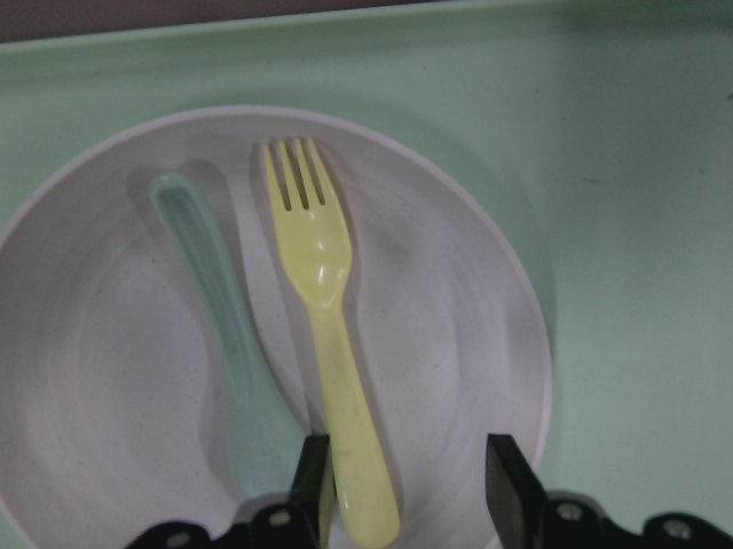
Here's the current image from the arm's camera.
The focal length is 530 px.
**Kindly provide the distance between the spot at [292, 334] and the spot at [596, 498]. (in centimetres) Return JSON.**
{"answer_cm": 14.6}

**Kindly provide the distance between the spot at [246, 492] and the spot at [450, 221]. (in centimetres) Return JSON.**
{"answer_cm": 13.3}

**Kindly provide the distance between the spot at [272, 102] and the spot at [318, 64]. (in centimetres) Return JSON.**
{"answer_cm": 2.0}

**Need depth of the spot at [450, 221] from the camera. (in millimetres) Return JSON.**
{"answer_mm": 181}

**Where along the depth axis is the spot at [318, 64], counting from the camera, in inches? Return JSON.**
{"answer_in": 7.1}

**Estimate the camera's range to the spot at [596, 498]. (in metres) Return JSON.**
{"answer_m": 0.225}

